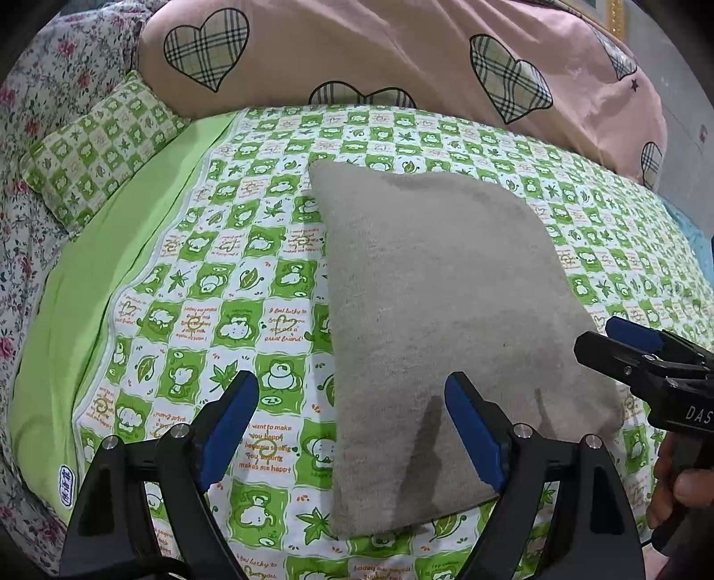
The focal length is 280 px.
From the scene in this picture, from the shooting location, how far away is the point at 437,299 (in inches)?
6.61

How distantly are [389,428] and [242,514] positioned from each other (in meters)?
0.115

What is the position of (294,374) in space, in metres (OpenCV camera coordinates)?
(-0.041, 0.054, 0.191)

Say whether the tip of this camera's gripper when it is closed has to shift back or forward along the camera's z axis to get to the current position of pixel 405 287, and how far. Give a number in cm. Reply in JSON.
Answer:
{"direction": "forward", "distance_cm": 4.1}

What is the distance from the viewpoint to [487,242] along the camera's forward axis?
0.660 feet

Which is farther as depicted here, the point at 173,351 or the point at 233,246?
the point at 233,246

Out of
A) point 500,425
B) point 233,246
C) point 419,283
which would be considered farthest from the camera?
point 233,246

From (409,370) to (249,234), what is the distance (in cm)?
22.0

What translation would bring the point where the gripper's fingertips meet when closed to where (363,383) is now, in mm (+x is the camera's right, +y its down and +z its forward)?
(6, 9, 10)

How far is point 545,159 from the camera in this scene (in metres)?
0.389

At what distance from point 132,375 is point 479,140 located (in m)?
0.589

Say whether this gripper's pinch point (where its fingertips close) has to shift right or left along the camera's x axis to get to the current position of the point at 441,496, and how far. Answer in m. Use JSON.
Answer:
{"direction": "right", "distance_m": 0.049}

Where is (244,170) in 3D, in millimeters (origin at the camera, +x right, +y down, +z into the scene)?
(-152, -183, 340)

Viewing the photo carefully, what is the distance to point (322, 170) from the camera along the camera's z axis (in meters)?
0.265

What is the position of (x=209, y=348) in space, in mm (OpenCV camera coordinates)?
(-115, 40, 200)

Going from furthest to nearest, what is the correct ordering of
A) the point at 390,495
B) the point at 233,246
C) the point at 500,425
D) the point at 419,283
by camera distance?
the point at 233,246
the point at 419,283
the point at 390,495
the point at 500,425

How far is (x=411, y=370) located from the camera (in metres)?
0.144

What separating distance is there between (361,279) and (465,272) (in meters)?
0.074

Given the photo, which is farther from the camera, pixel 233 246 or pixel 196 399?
pixel 233 246

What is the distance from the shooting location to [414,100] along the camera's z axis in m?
0.415

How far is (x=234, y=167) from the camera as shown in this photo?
34.4cm

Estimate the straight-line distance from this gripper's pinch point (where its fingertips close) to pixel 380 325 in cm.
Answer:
3.7

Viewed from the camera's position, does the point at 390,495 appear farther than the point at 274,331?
No

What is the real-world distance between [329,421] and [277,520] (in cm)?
7.8

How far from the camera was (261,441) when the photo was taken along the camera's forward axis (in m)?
0.159

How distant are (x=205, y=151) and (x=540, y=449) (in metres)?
0.526

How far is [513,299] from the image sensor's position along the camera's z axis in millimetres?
172
